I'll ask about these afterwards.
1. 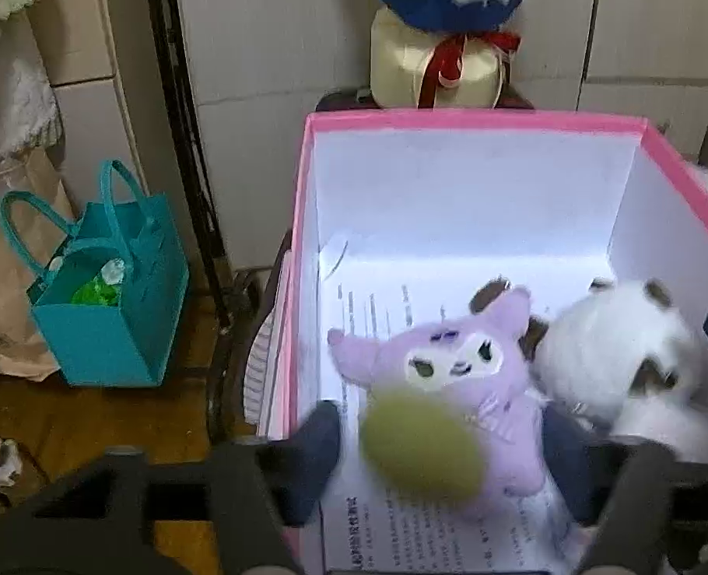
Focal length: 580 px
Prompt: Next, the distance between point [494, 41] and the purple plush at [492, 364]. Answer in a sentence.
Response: Taking depth into account, point [494, 41] and the purple plush at [492, 364] are 57.9 cm apart.

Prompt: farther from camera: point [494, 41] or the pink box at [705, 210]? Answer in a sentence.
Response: Between point [494, 41] and the pink box at [705, 210], the greater distance from the camera belongs to point [494, 41].

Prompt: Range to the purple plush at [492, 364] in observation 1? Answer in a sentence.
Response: Relative to the camera, the purple plush at [492, 364] in observation 1 sits at a depth of 27.0 cm.

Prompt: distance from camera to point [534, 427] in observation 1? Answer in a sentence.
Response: Point [534, 427] in observation 1 sits 25.6 cm from the camera.

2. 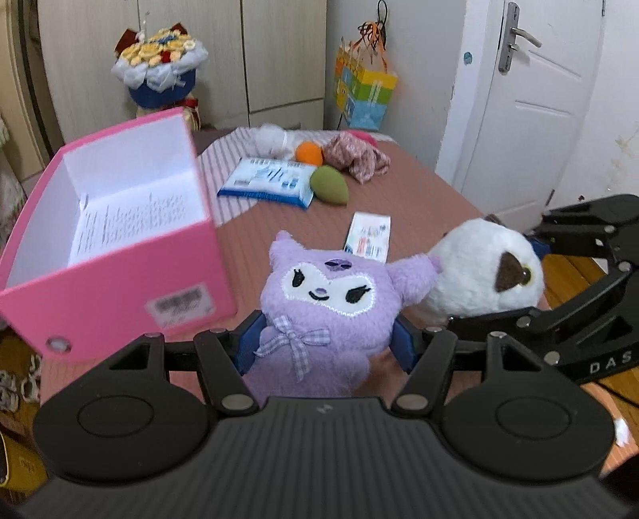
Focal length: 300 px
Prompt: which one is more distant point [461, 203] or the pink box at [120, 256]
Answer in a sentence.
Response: Of point [461, 203] and the pink box at [120, 256], the camera is farther from point [461, 203].

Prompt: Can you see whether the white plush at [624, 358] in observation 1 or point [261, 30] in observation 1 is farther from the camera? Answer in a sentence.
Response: Between the white plush at [624, 358] in observation 1 and point [261, 30] in observation 1, the object deeper in the scene is point [261, 30] in observation 1.

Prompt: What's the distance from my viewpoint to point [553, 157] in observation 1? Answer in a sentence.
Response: Seen from the camera, point [553, 157] in observation 1 lies at a depth of 32.1 cm.

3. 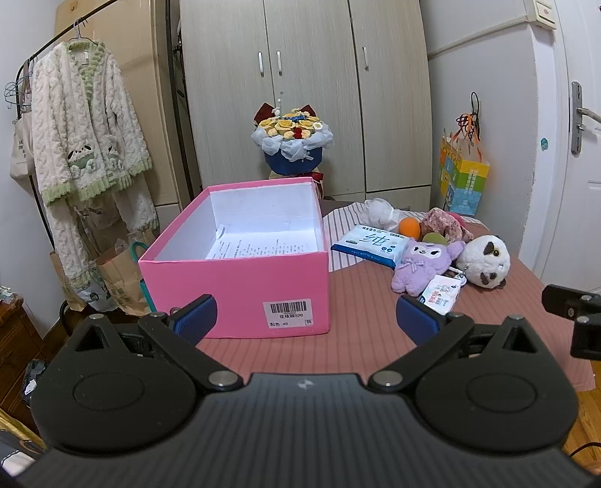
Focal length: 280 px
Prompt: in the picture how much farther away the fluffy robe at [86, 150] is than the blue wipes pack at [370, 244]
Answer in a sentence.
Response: The depth of the fluffy robe at [86, 150] exceeds that of the blue wipes pack at [370, 244] by 30.8 cm.

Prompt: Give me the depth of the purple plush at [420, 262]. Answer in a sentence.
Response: From where the picture was taken, the purple plush at [420, 262] is about 35.6 cm away.

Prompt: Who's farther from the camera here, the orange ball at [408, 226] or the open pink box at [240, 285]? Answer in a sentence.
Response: Between the orange ball at [408, 226] and the open pink box at [240, 285], the object deeper in the scene is the orange ball.

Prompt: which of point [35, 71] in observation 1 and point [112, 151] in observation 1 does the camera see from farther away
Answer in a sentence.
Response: Between point [35, 71] in observation 1 and point [112, 151] in observation 1, the more distant from the lens is point [112, 151] in observation 1.

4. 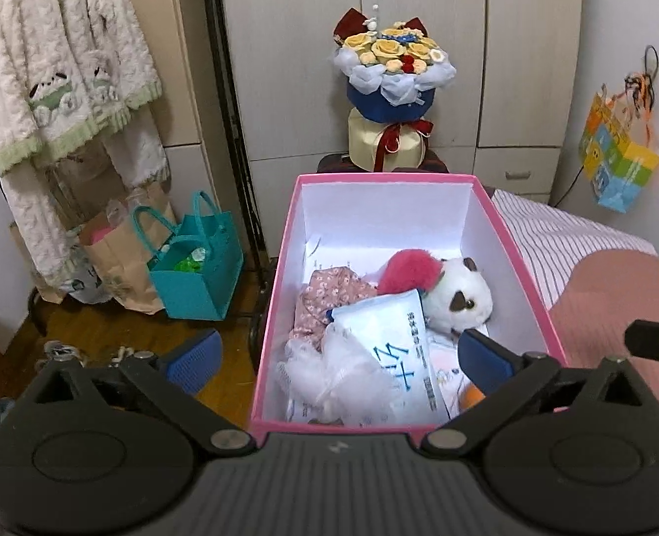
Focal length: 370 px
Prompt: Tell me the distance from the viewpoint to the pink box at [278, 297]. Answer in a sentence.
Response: The camera's distance to the pink box at [278, 297] comes out to 27.8 cm.

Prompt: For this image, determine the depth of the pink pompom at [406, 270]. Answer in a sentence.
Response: From the lens, the pink pompom at [406, 270] is about 32.1 cm away.

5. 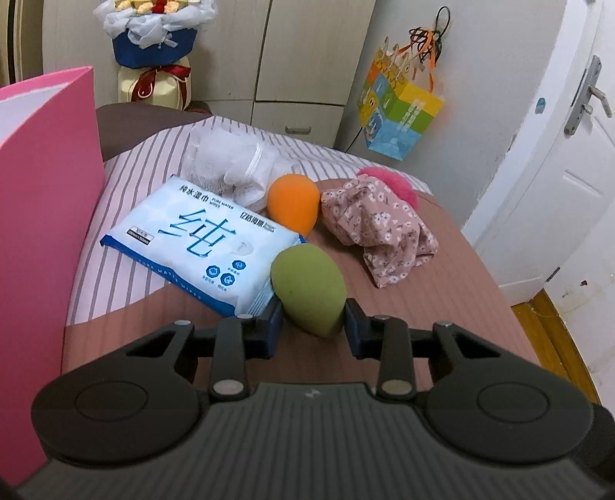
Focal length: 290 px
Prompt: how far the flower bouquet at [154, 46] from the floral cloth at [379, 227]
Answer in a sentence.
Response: Going straight from the flower bouquet at [154, 46] to the floral cloth at [379, 227] covers 56.8 cm.

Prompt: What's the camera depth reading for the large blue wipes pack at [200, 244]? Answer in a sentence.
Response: Relative to the camera, the large blue wipes pack at [200, 244] sits at a depth of 16.6 cm.

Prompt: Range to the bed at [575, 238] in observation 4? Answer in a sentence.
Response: The bed at [575, 238] in observation 4 lies at roughly 46.0 cm from the camera.

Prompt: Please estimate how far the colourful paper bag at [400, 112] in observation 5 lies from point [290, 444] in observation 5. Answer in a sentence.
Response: The estimated distance from point [290, 444] in observation 5 to the colourful paper bag at [400, 112] in observation 5 is 64.2 cm.

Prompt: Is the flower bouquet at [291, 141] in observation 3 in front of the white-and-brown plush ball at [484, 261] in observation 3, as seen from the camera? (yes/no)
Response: no

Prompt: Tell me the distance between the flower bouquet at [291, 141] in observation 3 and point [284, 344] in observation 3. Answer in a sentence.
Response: Measured in 3D, the distance from the flower bouquet at [291, 141] in observation 3 to point [284, 344] in observation 3 is 67.1 cm.

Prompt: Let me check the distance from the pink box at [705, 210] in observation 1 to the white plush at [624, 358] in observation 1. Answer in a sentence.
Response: The 3D distance between the pink box at [705, 210] in observation 1 and the white plush at [624, 358] in observation 1 comes to 9.2 cm.

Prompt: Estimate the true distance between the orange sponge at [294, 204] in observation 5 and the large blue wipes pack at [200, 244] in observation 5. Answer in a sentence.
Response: In the real scene, the orange sponge at [294, 204] in observation 5 and the large blue wipes pack at [200, 244] in observation 5 are separated by 7.0 cm, point to point.

